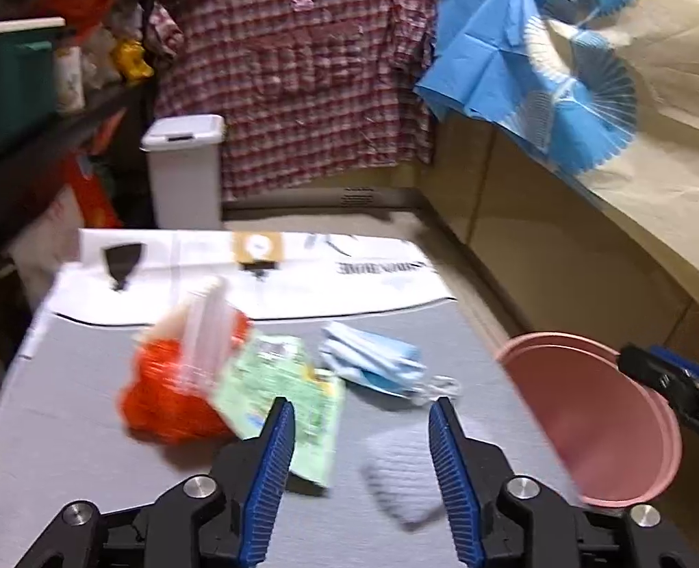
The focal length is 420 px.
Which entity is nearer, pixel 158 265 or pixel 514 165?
pixel 158 265

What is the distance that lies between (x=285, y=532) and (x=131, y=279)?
331mm

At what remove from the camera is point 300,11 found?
0.95 metres

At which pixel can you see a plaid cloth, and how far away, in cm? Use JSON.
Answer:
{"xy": [294, 75], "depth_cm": 105.4}

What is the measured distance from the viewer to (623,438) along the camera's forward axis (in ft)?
1.44

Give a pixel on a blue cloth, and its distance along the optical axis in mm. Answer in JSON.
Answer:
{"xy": [528, 61], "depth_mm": 629}

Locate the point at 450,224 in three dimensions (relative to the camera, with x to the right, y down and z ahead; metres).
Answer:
(0.277, -0.166, 1.130)

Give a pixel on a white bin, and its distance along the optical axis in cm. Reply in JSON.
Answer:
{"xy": [183, 168], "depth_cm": 91.8}

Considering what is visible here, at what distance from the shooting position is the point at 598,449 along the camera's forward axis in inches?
18.87

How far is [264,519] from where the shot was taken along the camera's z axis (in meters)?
0.08

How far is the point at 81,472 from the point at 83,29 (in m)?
0.74

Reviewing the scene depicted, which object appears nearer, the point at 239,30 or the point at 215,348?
the point at 215,348

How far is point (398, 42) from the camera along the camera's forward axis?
3.320ft

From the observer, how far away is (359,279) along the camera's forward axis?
47.4cm

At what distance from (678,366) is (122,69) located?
120.0 centimetres

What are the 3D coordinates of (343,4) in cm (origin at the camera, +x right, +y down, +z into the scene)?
(-2.3, -76.1, 96.6)

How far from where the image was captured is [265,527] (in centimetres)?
7.6

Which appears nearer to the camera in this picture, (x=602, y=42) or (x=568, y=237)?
(x=602, y=42)

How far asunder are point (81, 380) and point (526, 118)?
0.77m

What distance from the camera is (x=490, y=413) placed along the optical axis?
32.3cm
